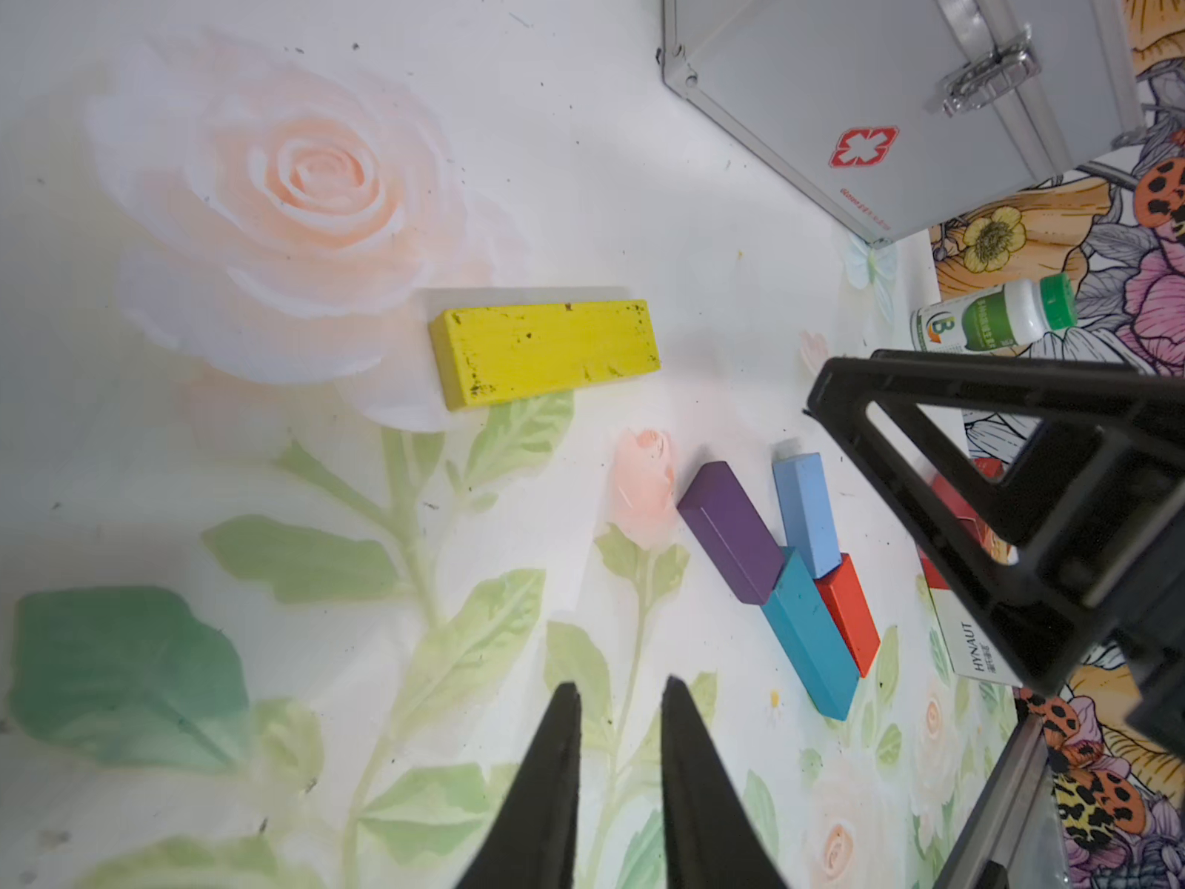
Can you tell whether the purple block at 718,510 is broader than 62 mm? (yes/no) no
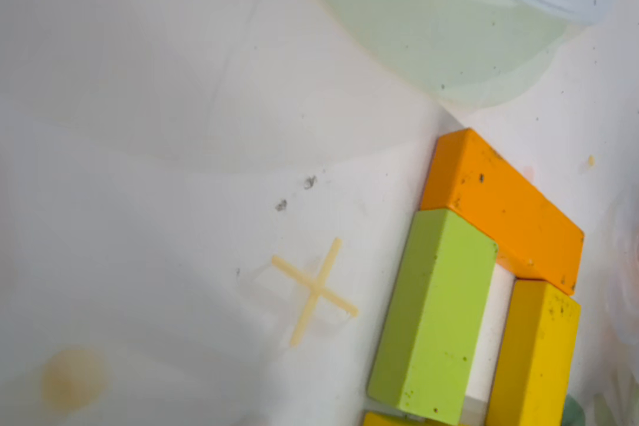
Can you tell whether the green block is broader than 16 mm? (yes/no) yes
